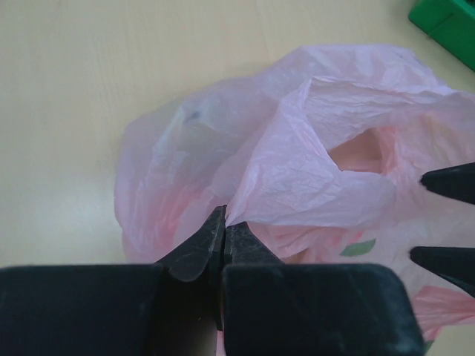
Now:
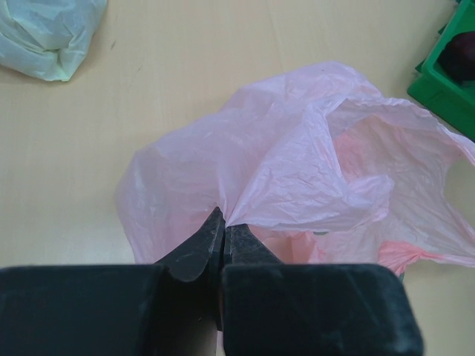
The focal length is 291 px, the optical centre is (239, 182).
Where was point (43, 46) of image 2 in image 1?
out of view
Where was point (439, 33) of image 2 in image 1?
out of view
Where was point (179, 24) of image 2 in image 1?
out of view
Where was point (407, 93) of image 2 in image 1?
[409, 18]
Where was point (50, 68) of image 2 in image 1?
out of view
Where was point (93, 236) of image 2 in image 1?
[29, 231]
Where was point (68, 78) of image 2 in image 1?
out of view
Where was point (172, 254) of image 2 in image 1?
on the gripper
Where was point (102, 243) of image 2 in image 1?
[41, 239]
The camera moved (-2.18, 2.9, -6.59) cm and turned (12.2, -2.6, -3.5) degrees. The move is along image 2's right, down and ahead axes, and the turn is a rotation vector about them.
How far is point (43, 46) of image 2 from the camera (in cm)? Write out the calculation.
Match in image 1: out of view, so can't triangulate
Estimated depth ≈ 34.5 cm
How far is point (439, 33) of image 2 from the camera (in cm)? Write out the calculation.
Match in image 1: out of view, so can't triangulate
Estimated depth ≈ 54.0 cm
